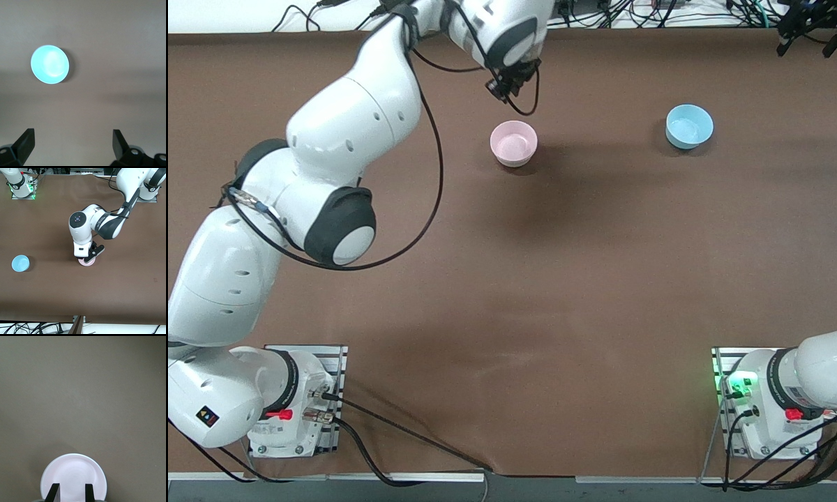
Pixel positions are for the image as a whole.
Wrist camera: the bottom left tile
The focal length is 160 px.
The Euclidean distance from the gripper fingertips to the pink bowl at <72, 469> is 17.3 centimeters.
